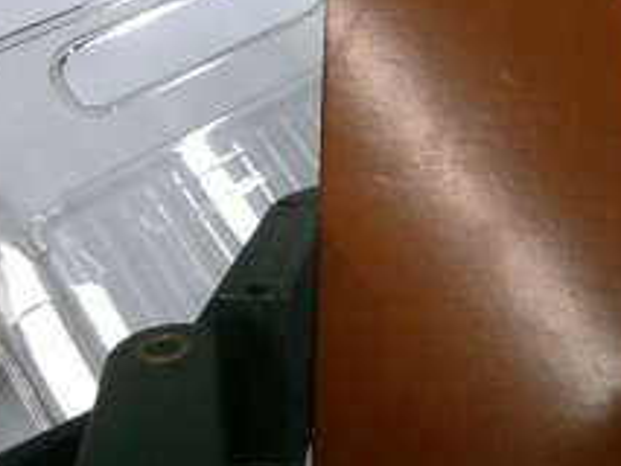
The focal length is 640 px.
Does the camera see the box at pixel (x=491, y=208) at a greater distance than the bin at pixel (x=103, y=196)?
No.
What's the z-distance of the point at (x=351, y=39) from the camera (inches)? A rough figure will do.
4 in.
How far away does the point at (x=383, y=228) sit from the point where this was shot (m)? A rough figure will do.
0.09 m.
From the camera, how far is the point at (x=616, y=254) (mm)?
80 mm.
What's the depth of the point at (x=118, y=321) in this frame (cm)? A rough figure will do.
21 cm.
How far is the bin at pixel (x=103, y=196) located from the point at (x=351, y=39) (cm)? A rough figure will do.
15 cm.
